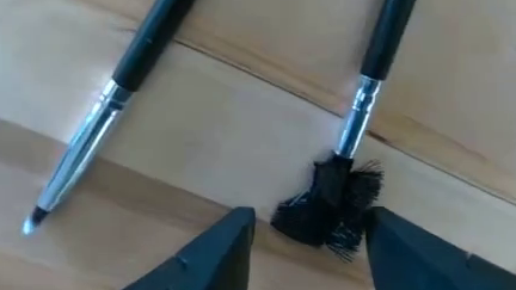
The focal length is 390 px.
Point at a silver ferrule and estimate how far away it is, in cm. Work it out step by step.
Pixel: (356, 123)
Edges: (344, 156), (371, 79)
Apparent span = sqrt((371 - 344)^2 + (156 - 79)^2) = 82 px
Actual span ≈ 1.8 cm
Distance from the camera = focal length * actual span / apparent span = 390 * 1.8 / 82 = 8.6 cm
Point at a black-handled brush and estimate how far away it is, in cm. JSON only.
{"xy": [315, 217], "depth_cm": 9.7}
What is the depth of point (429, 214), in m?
0.101
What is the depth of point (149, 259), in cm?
10.3
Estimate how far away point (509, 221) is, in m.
0.104
